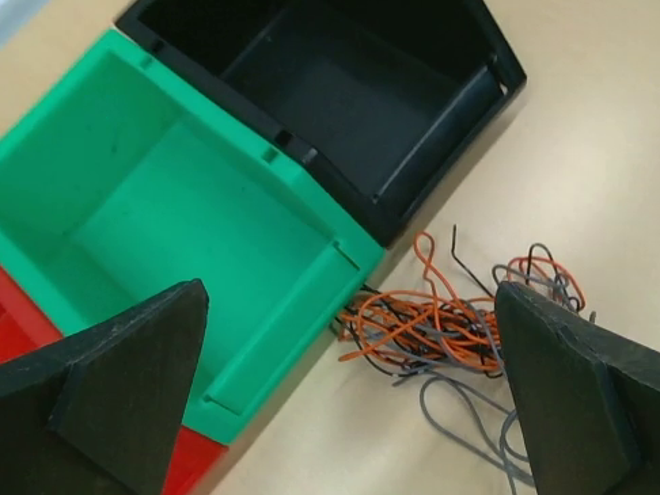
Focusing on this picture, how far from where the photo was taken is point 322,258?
0.831 ft

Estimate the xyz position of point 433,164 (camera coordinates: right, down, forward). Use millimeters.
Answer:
(52, -42, 264)

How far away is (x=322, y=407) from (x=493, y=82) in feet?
0.622

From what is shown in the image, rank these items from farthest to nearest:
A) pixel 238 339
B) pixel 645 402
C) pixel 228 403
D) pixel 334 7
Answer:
1. pixel 334 7
2. pixel 238 339
3. pixel 228 403
4. pixel 645 402

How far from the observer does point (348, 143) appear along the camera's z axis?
12.31 inches

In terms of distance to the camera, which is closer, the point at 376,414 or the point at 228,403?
the point at 228,403

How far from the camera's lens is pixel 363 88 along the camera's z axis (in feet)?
1.055

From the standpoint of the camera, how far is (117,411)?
10.3cm

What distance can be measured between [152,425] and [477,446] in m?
0.185

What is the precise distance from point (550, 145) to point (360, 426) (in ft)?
0.603

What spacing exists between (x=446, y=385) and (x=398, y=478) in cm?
5.0

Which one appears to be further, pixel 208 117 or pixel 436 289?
pixel 436 289

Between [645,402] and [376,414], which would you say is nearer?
[645,402]

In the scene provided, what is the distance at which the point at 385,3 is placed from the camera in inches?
11.59

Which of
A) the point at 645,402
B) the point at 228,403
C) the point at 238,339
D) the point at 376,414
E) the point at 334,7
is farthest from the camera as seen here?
the point at 334,7

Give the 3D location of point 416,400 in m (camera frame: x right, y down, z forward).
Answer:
(0.044, 0.078, 0.268)

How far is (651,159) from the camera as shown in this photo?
273 mm

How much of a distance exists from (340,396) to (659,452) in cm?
22.1

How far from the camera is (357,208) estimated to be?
24.8 centimetres

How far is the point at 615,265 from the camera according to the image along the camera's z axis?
0.263 meters

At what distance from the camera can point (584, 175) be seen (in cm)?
27.9

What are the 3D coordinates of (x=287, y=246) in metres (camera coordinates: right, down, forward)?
(-0.024, -0.001, 0.304)

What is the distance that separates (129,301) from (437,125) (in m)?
0.192
